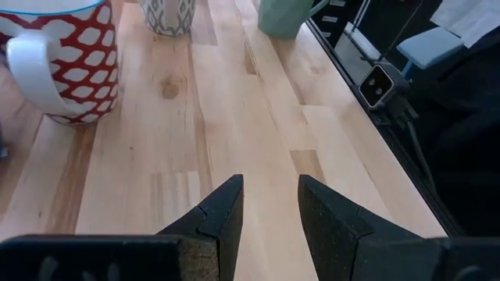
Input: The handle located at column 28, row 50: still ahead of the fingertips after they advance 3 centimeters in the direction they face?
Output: yes
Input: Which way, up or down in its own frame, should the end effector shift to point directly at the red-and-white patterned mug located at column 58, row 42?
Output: Go up.
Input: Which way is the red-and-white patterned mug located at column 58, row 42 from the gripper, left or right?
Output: Confirmed: left.
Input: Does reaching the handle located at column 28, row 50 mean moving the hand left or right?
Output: Left, no doubt.
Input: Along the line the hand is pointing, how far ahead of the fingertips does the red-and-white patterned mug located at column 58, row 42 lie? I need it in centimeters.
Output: About 7.4 centimeters along the axis.
